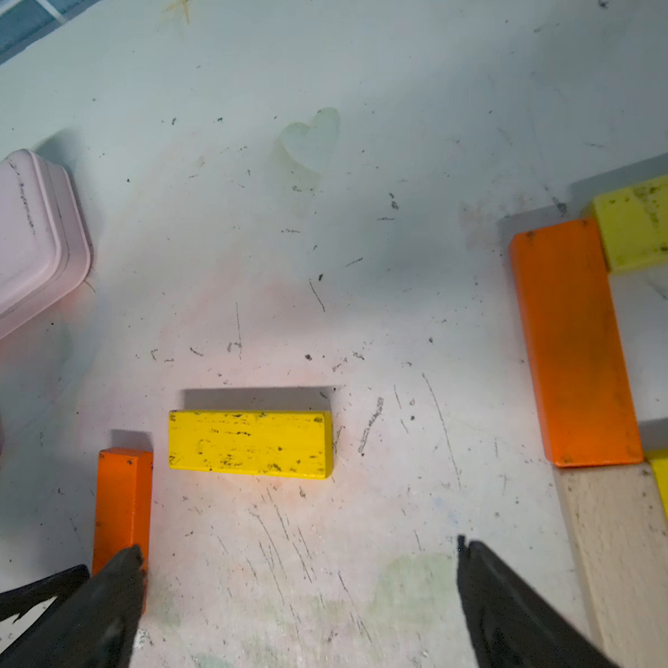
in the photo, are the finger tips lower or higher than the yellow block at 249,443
lower
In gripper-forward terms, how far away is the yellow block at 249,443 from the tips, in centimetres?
8.8 cm
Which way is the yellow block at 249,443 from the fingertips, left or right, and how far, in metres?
0.023 m to the left
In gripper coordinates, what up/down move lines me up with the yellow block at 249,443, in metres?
0.039 m down
